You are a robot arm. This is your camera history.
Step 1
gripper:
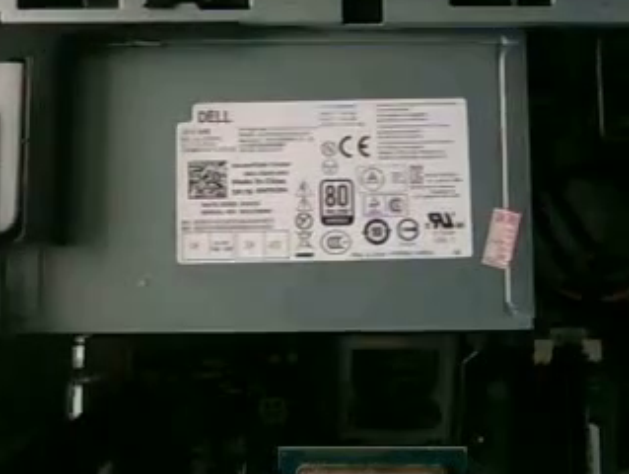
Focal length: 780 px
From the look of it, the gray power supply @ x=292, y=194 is 0.207 m from the camera.
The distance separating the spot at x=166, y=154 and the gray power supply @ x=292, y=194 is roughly 0.035 m.
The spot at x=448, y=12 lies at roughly 0.199 m from the camera.
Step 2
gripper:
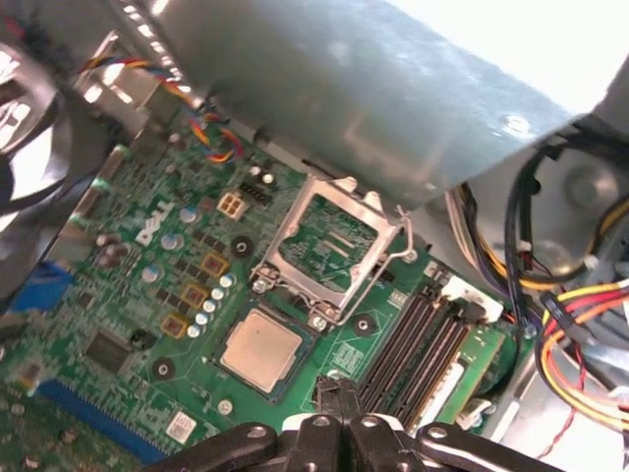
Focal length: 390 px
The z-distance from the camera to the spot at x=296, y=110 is 0.148 m.
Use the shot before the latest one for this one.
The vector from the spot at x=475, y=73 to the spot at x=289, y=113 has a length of 0.052 m.
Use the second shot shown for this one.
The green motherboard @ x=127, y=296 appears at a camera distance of 0.203 m.
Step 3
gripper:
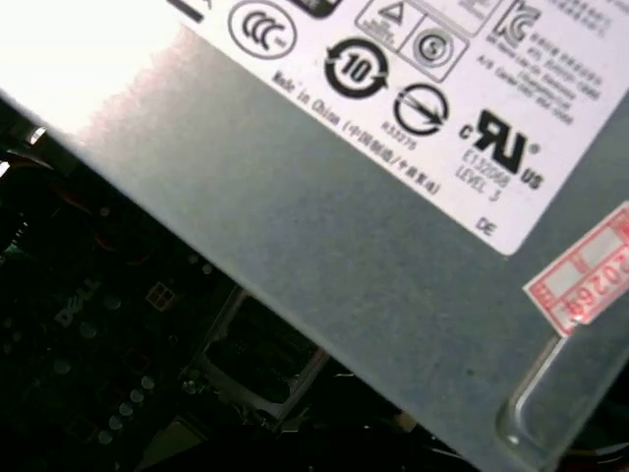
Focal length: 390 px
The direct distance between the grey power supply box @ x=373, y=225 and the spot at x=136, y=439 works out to 0.182 m.
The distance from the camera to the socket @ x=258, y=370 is 0.177 m.
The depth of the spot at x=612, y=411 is 0.175 m.
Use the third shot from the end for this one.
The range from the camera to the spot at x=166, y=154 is 0.207 m.
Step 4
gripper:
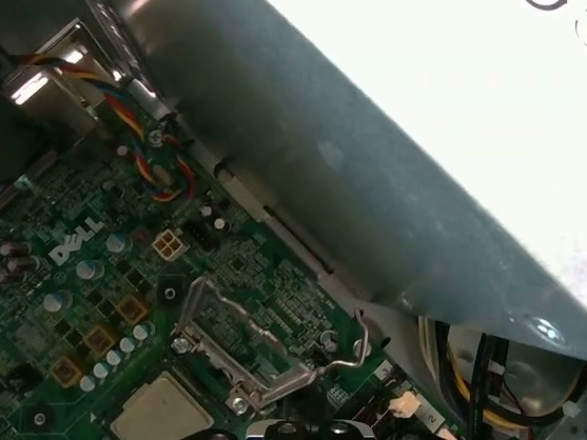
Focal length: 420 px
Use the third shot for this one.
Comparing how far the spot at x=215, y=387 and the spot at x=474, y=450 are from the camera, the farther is the spot at x=215, y=387.
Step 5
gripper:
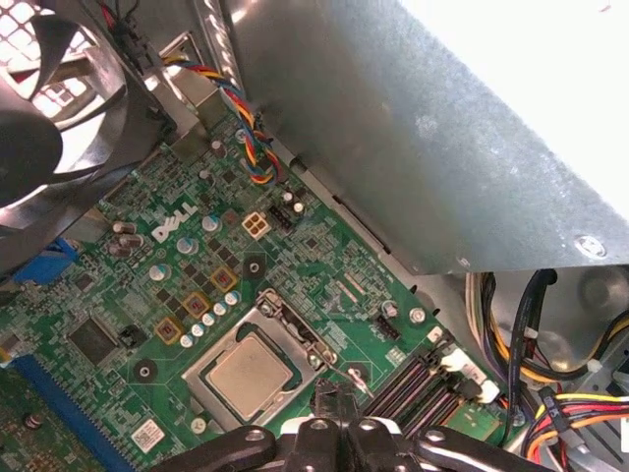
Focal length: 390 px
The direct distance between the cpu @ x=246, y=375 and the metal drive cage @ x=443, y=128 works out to 0.152 m.
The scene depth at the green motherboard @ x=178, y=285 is 0.201 m.
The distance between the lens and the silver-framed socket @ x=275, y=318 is 0.198 m.
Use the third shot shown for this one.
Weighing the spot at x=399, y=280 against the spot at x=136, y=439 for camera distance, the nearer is the spot at x=399, y=280.
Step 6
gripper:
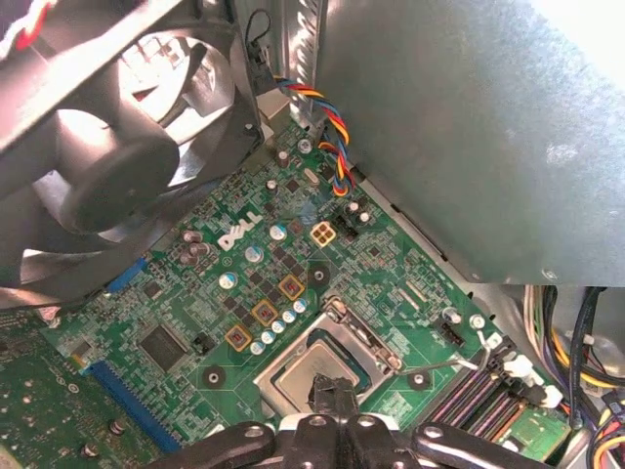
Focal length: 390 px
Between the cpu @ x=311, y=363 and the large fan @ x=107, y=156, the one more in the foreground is the large fan.
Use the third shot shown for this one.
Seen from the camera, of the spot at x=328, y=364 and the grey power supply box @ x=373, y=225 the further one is the spot at x=328, y=364.
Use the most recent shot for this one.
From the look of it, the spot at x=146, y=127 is 0.102 m from the camera.
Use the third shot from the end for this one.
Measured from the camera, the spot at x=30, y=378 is 0.173 m away.
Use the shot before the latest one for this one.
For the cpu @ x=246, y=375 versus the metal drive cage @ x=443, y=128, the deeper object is the cpu.
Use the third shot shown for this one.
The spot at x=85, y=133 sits 0.042 m from the camera.
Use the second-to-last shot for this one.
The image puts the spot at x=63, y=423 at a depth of 0.179 m.
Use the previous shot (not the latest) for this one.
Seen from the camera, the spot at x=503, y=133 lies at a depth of 0.074 m.
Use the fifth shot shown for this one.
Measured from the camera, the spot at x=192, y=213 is 0.206 m away.
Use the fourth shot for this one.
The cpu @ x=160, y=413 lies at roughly 0.170 m from the camera.
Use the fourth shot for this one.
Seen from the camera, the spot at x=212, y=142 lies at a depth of 0.182 m.
